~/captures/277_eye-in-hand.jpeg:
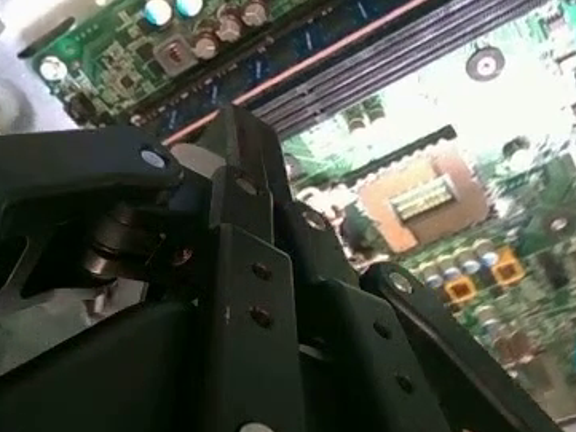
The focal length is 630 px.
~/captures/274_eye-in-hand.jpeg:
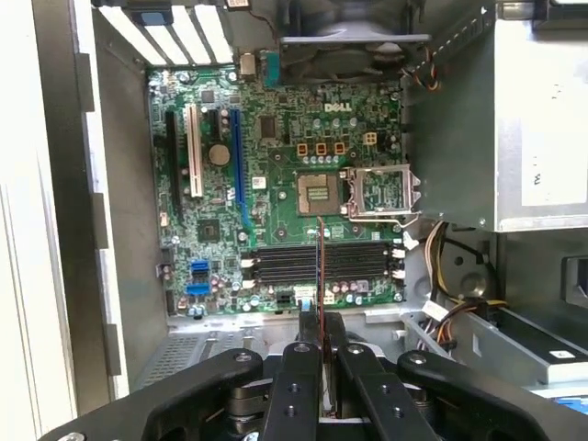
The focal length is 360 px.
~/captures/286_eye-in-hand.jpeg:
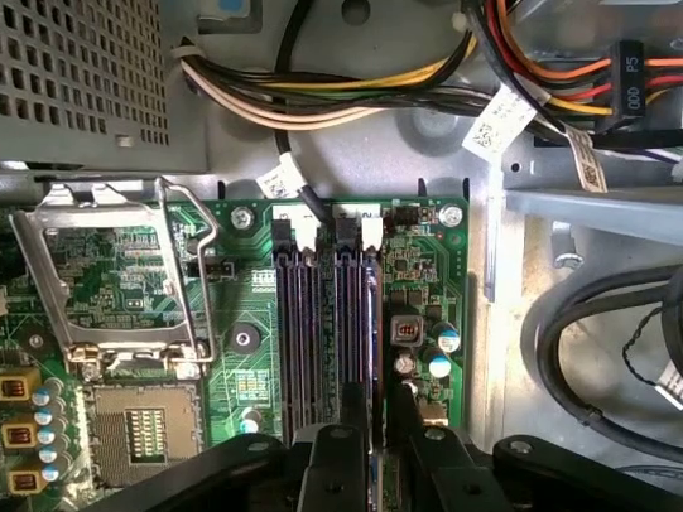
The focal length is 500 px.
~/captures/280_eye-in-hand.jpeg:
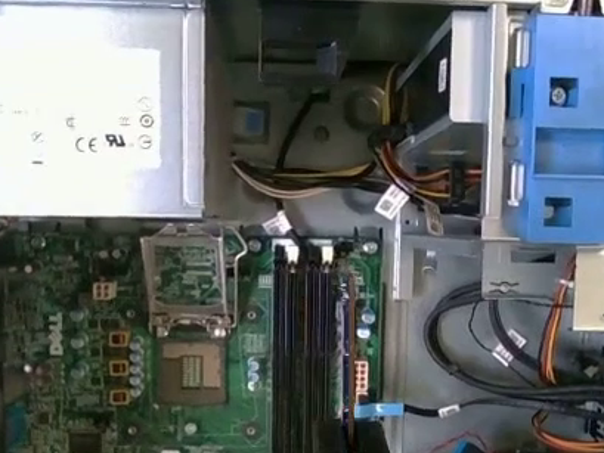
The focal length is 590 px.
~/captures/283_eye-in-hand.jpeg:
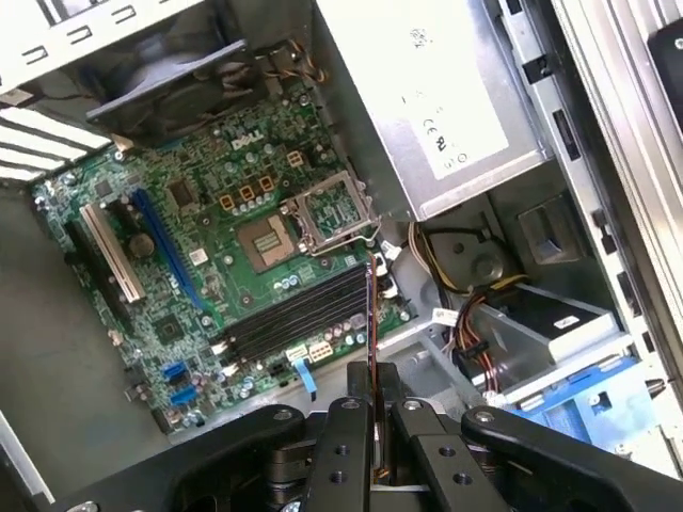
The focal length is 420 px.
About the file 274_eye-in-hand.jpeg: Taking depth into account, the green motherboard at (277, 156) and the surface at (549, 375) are twenty-eight centimetres apart.
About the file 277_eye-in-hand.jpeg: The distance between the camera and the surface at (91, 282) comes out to ten centimetres.
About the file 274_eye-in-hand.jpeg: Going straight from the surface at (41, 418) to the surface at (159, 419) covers forty-three centimetres.
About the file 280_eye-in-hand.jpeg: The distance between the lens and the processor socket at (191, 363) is thirty-six centimetres.
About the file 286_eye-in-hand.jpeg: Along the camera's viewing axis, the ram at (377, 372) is sixteen centimetres out.
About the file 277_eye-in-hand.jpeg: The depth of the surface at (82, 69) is twenty centimetres.
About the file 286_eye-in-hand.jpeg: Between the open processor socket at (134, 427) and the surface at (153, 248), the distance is seven centimetres.
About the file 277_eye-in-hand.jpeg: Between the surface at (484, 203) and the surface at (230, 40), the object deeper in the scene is the surface at (484, 203).
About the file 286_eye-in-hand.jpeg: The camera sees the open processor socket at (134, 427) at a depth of eighteen centimetres.
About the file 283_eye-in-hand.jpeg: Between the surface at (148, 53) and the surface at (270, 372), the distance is twenty-six centimetres.
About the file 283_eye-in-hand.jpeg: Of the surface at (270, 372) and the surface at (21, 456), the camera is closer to the surface at (21, 456).
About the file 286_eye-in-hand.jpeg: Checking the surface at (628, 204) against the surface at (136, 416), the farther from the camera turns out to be the surface at (136, 416).
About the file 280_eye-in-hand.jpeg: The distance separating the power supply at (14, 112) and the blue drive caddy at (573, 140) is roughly twenty-one centimetres.
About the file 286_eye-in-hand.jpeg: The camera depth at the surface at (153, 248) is seventeen centimetres.
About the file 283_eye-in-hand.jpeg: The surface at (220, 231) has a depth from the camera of thirty-six centimetres.
